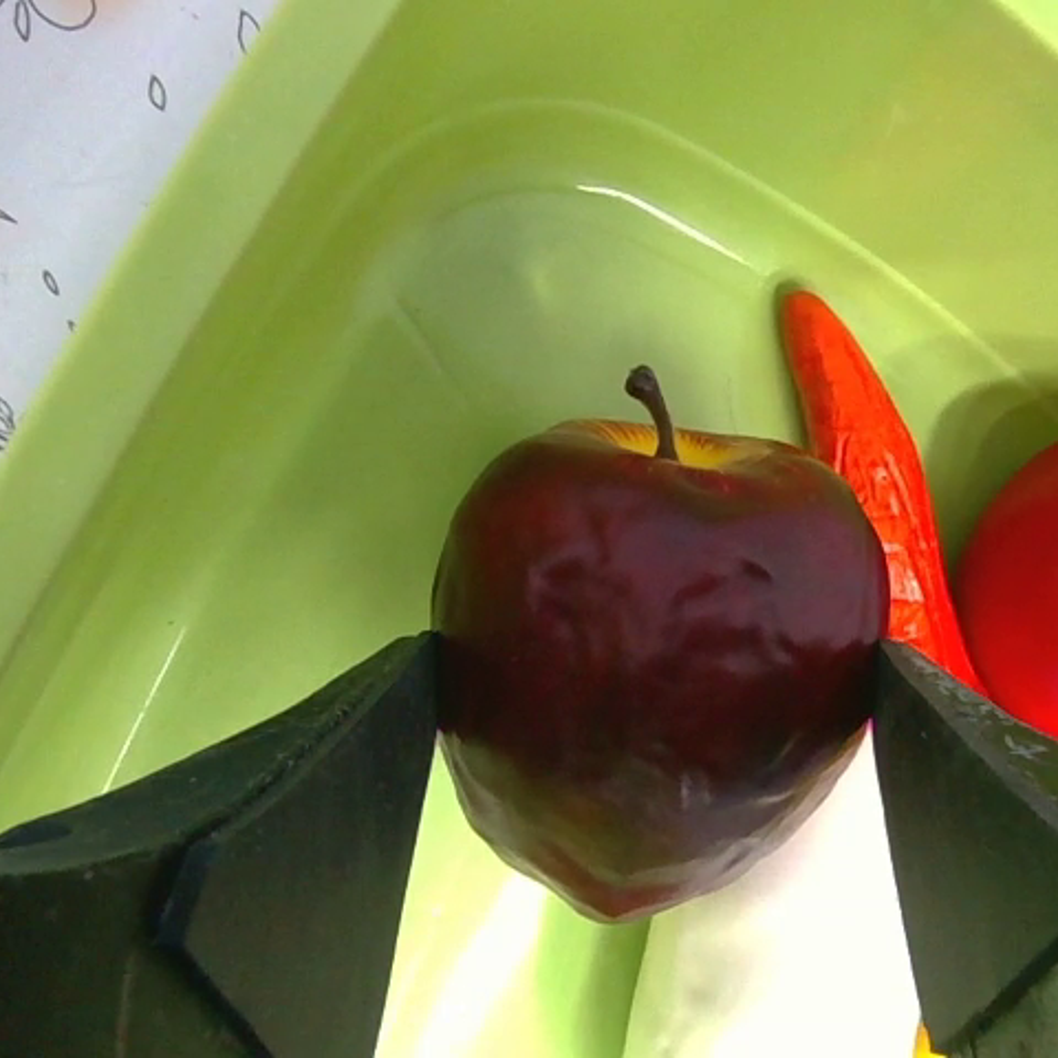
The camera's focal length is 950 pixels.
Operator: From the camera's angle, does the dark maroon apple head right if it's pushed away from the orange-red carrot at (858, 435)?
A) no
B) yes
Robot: A
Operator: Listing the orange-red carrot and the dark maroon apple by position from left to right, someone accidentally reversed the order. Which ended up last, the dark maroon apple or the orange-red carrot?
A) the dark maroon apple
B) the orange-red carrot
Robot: A
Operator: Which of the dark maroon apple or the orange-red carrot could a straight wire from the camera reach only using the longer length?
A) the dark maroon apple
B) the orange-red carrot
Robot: B
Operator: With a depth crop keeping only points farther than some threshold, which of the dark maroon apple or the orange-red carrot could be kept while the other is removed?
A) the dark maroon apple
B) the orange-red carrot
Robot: B
